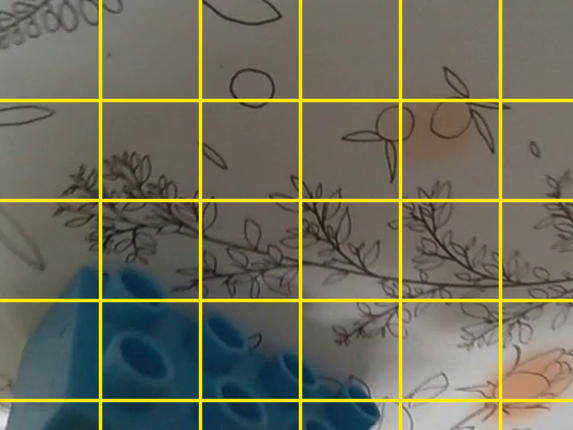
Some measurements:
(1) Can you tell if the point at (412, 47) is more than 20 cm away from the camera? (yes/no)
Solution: no
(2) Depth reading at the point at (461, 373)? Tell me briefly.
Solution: Looks like 12.2 cm.
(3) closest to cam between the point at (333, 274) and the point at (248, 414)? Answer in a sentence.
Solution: The point at (248, 414) is closest.
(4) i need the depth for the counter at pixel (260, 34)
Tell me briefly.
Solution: Maybe 8.2 cm.
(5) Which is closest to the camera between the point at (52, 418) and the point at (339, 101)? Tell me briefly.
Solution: The point at (52, 418), I think.
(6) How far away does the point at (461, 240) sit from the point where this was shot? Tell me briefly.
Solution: 10.6 cm.
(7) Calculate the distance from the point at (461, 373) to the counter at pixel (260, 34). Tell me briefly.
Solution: About 8.0 cm apart.
